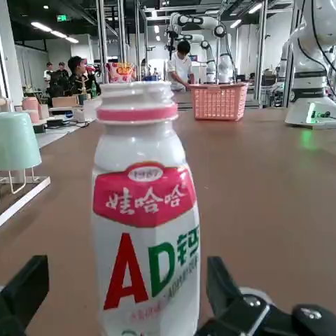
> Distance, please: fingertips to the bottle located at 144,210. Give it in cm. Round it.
5 cm.
